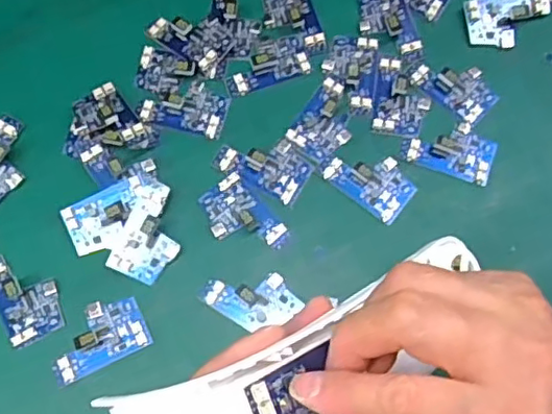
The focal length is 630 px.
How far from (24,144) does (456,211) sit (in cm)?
28.3

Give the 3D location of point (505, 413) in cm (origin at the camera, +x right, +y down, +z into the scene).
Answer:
(7.6, 6.8, 20.5)

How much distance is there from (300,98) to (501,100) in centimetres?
13.5

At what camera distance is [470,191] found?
1.323 feet

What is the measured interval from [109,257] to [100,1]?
0.189 m

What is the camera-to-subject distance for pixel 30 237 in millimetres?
398

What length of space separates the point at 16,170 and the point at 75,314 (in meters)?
0.104

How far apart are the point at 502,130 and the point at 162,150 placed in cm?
22.4

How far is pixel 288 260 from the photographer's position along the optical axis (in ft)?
1.279

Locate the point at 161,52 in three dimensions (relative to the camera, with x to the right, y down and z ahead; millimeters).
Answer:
(-78, -106, 435)

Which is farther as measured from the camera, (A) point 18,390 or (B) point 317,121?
(B) point 317,121

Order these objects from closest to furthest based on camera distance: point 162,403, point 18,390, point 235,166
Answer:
point 162,403, point 18,390, point 235,166

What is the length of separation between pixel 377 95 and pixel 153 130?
15.0 centimetres

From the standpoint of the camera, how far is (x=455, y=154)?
16.09 inches

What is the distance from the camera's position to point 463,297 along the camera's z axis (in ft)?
0.741

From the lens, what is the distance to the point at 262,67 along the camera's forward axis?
1.413 feet

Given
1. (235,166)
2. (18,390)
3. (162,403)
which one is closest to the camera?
(162,403)

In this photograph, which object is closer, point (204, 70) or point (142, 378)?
point (142, 378)

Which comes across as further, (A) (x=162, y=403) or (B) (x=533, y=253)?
(B) (x=533, y=253)

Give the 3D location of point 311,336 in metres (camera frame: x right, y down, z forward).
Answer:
(0.014, 0.052, 0.253)

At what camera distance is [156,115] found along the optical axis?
0.419 meters

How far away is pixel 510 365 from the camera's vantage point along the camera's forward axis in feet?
0.695

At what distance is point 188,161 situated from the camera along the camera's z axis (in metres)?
0.410
